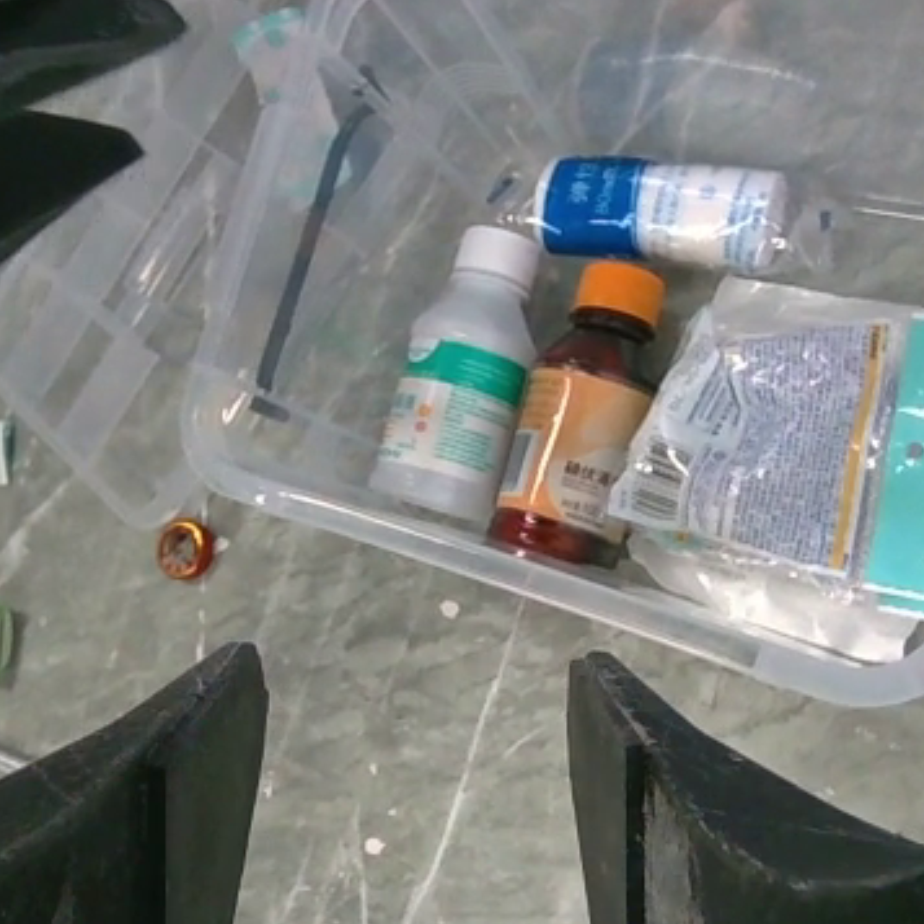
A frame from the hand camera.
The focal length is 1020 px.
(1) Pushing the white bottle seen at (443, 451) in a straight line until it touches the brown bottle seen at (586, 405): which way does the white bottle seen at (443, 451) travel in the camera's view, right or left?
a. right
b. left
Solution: a
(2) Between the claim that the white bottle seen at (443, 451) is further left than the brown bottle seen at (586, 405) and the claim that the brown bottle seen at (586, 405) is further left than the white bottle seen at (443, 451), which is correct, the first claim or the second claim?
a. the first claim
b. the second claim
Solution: a
